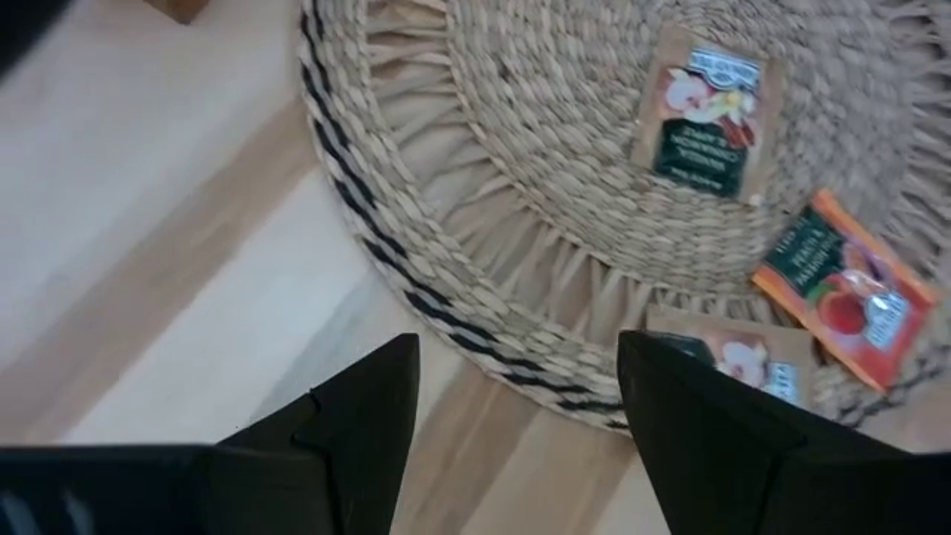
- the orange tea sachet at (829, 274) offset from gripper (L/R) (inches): right by 6
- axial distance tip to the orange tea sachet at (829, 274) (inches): 4
